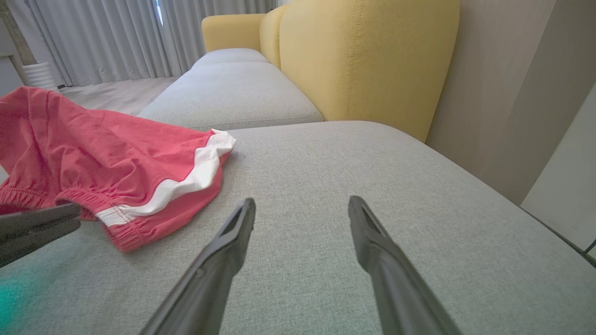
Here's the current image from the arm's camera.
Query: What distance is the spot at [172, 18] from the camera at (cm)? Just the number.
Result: 287.9
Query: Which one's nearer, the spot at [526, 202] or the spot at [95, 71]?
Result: spot at [526, 202]
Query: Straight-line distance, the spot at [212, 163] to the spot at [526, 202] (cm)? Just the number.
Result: 86.3
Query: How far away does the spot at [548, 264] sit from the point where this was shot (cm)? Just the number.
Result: 19.4
